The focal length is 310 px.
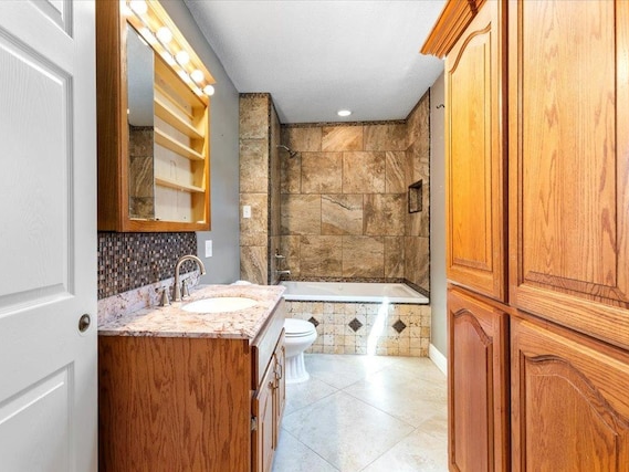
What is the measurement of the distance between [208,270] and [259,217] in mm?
1004

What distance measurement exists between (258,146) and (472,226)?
2328mm

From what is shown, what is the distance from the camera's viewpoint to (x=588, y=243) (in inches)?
26.7

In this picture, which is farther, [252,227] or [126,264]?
[252,227]

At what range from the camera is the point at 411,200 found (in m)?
3.63

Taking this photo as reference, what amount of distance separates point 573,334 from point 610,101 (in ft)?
1.62

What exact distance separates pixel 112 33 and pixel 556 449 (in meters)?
1.80

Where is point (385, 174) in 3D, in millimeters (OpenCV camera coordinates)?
(857, -759, 3842)

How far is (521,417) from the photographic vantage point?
896mm

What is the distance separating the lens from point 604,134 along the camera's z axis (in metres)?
0.64

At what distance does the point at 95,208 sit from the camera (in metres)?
0.96

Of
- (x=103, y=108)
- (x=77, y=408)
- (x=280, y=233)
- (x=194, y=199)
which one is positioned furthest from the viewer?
(x=280, y=233)

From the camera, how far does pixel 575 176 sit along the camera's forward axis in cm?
71

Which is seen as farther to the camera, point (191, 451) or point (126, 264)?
point (126, 264)

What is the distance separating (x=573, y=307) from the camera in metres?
0.71

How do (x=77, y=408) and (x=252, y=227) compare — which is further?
(x=252, y=227)

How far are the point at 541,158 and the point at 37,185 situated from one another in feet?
4.15

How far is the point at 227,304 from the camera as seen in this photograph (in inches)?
62.7

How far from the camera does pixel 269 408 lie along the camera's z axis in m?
1.33

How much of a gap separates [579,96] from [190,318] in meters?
1.30

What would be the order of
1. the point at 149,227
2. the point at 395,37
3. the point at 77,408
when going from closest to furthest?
the point at 77,408
the point at 149,227
the point at 395,37

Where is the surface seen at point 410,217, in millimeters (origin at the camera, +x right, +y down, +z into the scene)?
(1118, -221, 3688)

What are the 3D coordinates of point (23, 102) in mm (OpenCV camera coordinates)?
(-688, -316, 707)
